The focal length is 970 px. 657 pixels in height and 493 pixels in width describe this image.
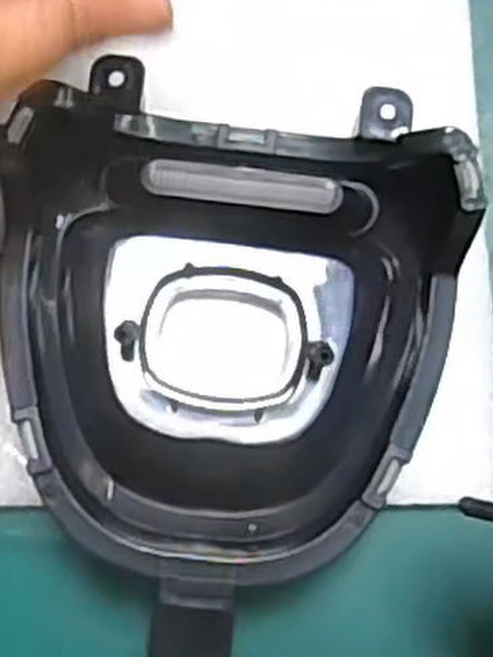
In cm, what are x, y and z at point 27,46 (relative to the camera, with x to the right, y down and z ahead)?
(-4.7, -6.0, 20.3)

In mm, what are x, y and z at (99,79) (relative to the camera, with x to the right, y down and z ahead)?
(-42, -72, 272)

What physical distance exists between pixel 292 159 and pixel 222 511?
10.4cm

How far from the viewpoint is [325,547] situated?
273 mm

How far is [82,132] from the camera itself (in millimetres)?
270

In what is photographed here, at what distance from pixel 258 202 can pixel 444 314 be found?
63 millimetres

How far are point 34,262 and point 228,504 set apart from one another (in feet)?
0.296

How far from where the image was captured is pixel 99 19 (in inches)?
8.31

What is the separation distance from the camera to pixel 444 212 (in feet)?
0.883

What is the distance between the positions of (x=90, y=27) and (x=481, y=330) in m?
0.165

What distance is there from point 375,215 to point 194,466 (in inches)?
3.65

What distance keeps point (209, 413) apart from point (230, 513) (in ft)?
0.103

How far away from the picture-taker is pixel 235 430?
0.916 ft

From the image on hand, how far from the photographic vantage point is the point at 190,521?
0.930 ft

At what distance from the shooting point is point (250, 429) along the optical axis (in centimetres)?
27.9

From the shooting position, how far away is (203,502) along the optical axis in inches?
11.51

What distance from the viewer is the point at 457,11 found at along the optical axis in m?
0.327

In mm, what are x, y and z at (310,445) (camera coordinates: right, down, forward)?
(19, 34, 297)
